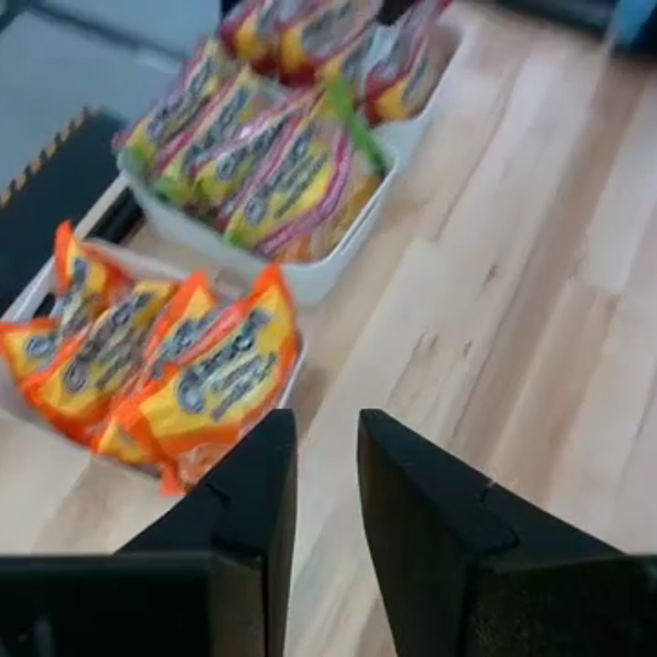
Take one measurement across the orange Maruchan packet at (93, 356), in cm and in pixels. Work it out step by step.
True span: about 11.1 cm
Opposite edges: (51, 424), (139, 283)
Apparent span = sqrt((139 - 51)^2 + (424 - 283)^2) = 166 px
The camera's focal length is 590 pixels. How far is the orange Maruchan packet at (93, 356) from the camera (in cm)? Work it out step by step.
Distance = focal length * true span / apparent span = 590 * 11.1 / 166 = 39.5 cm
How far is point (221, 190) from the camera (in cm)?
44.6
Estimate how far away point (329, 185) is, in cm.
45.4
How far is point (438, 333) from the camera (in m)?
0.49
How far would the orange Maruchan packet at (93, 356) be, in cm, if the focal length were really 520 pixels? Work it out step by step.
Distance = focal length * true span / apparent span = 520 * 11.1 / 166 = 34.8 cm
